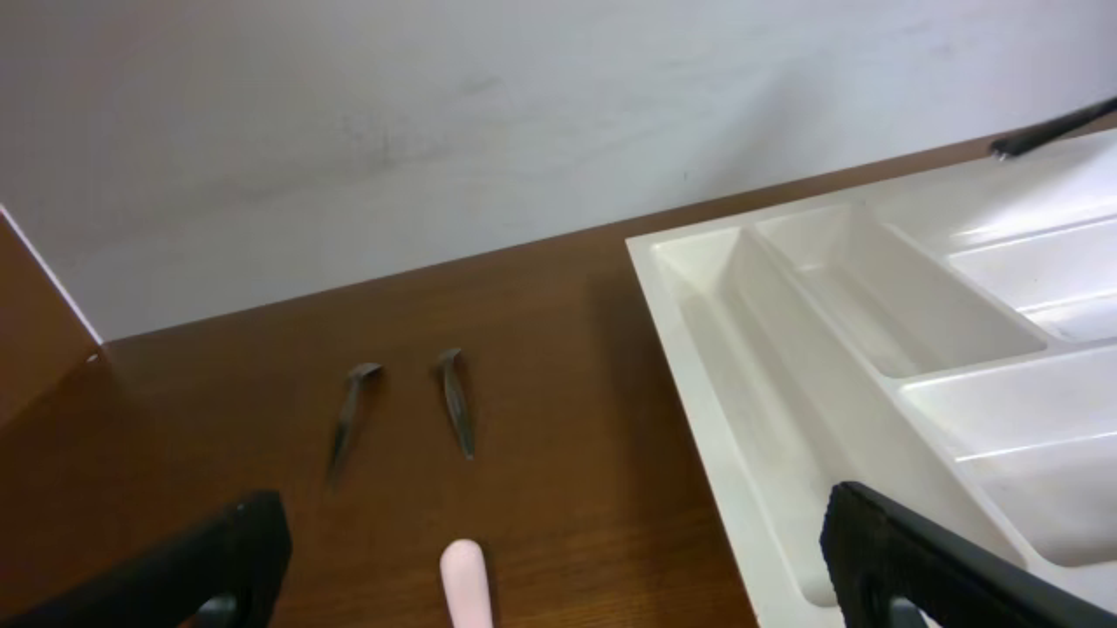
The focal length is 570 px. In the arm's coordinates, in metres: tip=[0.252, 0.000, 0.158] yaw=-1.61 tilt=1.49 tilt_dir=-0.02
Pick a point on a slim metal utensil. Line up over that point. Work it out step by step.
Slim metal utensil: at (451, 386)
Going straight down, the gripper lands: below the image
Offset right in the image ≈ -0.123 m
Offset up in the image ≈ 0.274 m
Image right, in the arm's axes = (cos(yaw), sin(yaw)) = (cos(-1.61), sin(-1.61)) = (-0.039, -0.999)
Image up, in the arm's axes = (-sin(yaw), cos(yaw)) = (0.999, -0.039)
Move = offset right × image right + offset up × image up = -0.123 × (-0.039, -0.999) + 0.274 × (0.999, -0.039) = (0.279, 0.112) m
New position = tip + move = (0.252, 0.000) + (0.279, 0.112) = (0.531, 0.112) m
Length of the move = √(0.279² + 0.112²) = 0.301 m
Lined up already (within 0.02 m)? 0.301 ≥ 0.02, so no
